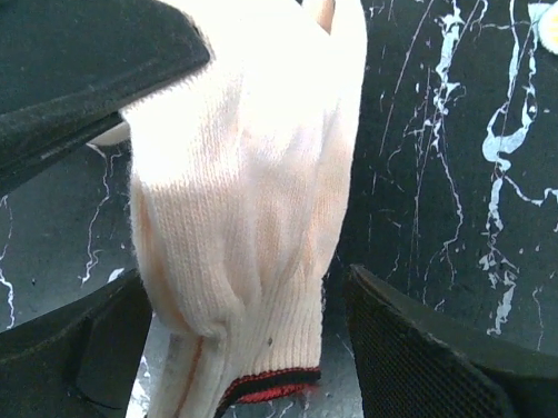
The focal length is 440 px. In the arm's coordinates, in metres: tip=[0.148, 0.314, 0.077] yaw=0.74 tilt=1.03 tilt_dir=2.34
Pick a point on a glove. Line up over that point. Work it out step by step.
Glove: at (245, 145)
Where the gripper would land: (249, 276)
Gap right in the picture ~ 0.002 m
Gap up in the picture ~ 0.028 m
Picture right, in the arm's axes = (cos(yaw), sin(yaw)) = (cos(0.74), sin(0.74)) = (0.738, 0.674)
Picture up, in the arm's axes = (-sin(yaw), cos(yaw)) = (-0.674, 0.738)
Move = gap right * picture right + gap up * picture up = 0.002 * (0.738, 0.674) + 0.028 * (-0.674, 0.738) = (-0.017, 0.022) m
New position = tip + move = (0.148, 0.314) + (-0.017, 0.022) = (0.131, 0.336) m
Distance to move = sqrt((-0.017)**2 + 0.022**2) = 0.028 m
Already lined up (within 0.02 m)? 0.028 >= 0.02, so no
